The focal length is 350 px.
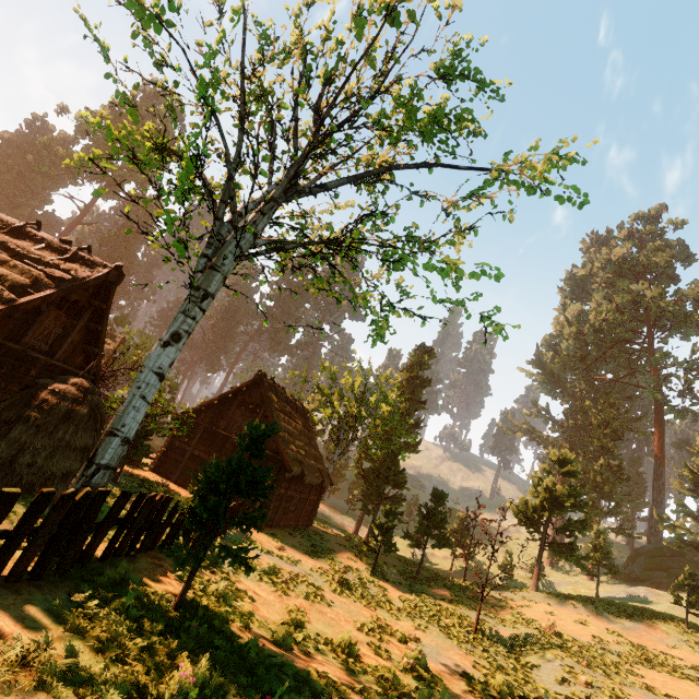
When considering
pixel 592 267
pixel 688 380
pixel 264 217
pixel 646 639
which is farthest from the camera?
pixel 592 267

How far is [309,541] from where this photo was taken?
20.7 m

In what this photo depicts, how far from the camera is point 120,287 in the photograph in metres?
60.7

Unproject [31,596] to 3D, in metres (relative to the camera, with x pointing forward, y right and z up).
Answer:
(4.91, -4.48, -3.48)

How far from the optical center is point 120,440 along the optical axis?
23.3ft

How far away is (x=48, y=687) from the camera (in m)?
3.48

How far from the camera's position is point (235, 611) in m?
7.72

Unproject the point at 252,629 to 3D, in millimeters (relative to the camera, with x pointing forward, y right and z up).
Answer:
(7449, -2060, -5971)

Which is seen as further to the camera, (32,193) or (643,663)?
(32,193)

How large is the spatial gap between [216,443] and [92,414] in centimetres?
1170

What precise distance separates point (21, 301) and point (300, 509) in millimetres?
19170

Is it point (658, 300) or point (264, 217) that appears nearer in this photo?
point (264, 217)

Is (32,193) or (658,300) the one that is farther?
(32,193)

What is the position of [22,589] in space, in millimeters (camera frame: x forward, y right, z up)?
(4984, -4665, -3419)

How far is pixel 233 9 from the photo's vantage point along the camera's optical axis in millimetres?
5703

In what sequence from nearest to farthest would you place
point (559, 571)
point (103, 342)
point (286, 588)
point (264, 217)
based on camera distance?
point (264, 217)
point (286, 588)
point (103, 342)
point (559, 571)

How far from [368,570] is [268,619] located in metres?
12.4

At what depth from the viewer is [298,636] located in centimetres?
877

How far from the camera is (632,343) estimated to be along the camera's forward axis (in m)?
57.4

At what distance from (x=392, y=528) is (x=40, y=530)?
18.0m

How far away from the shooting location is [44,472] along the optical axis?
898 centimetres

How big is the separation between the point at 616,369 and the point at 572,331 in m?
11.2

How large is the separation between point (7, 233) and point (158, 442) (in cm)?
3609
